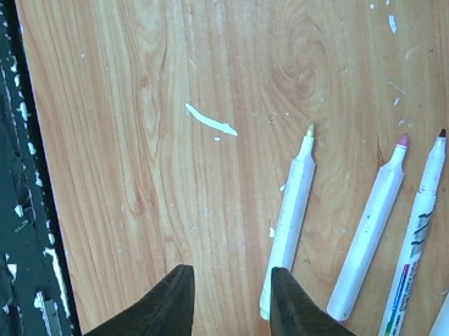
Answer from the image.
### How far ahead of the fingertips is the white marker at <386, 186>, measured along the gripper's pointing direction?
87 millimeters

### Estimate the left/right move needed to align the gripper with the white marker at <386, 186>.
75 millimeters to the right

